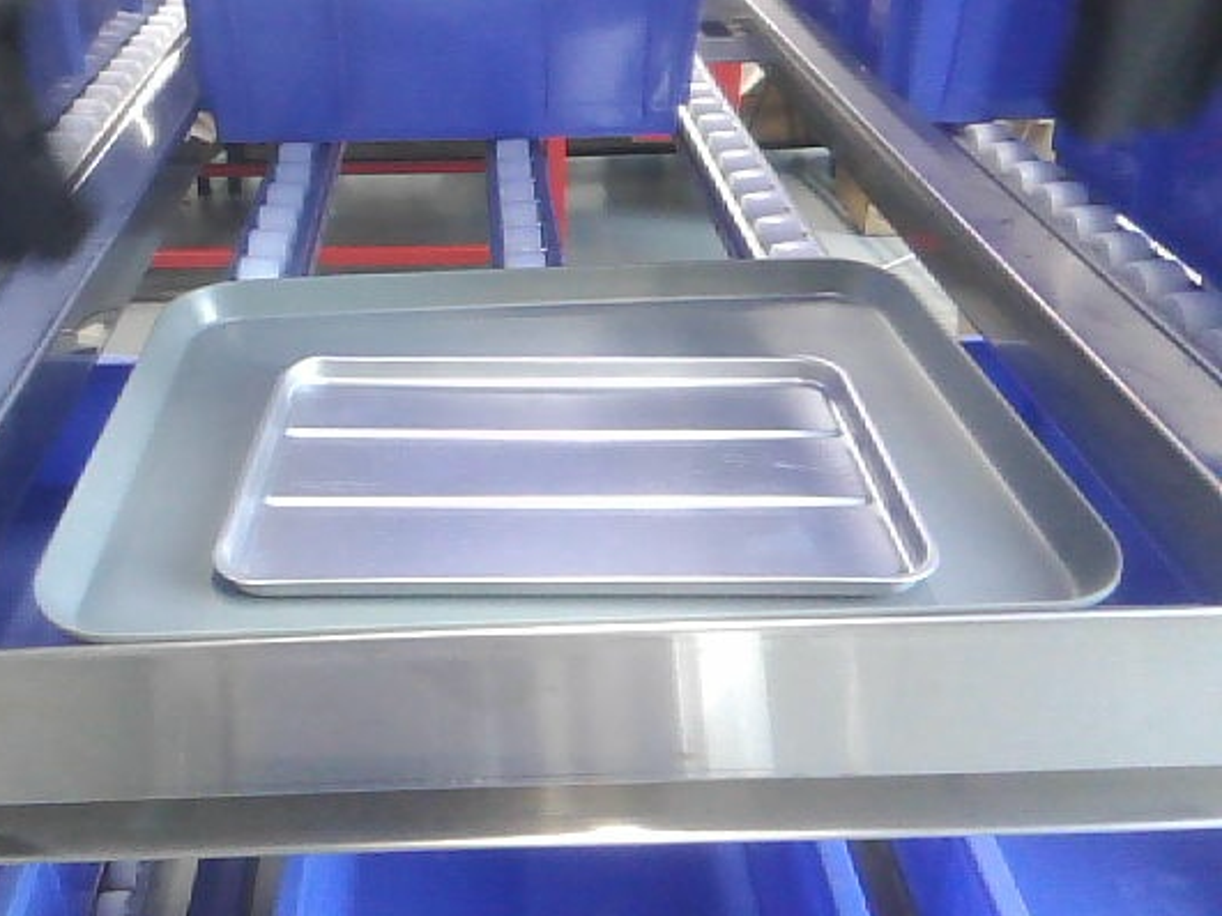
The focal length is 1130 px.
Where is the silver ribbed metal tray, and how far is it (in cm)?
(357, 475), 43.3 cm
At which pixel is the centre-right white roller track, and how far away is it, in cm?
(753, 215), 68.2 cm
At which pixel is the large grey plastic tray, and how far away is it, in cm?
(286, 445), 45.1 cm
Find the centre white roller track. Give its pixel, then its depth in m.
(518, 189), 0.736 m
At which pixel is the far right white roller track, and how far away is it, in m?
(1158, 281), 0.590 m
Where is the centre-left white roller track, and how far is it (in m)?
(284, 231), 0.678 m
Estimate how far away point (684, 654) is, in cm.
33.5
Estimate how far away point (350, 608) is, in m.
0.368
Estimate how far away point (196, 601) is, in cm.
37.9
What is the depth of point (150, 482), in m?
0.439
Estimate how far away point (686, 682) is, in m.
0.342
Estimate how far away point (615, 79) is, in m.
0.751
